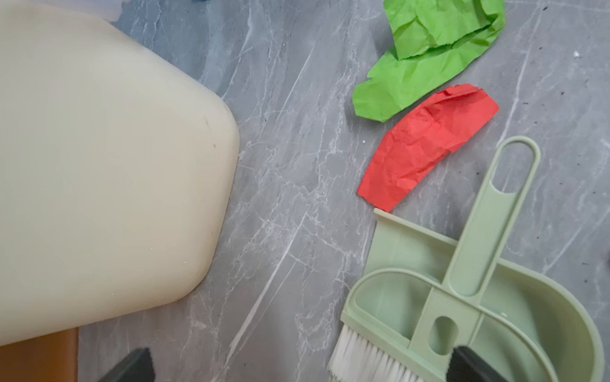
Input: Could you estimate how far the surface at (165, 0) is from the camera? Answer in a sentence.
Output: The camera is separated from the surface at (165, 0) by 0.365 metres.
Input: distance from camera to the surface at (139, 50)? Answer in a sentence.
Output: The distance between the lens and the surface at (139, 50) is 0.191 metres.
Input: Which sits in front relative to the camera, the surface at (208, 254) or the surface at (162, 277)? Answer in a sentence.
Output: Between the surface at (208, 254) and the surface at (162, 277), the one that comes first in depth is the surface at (162, 277).
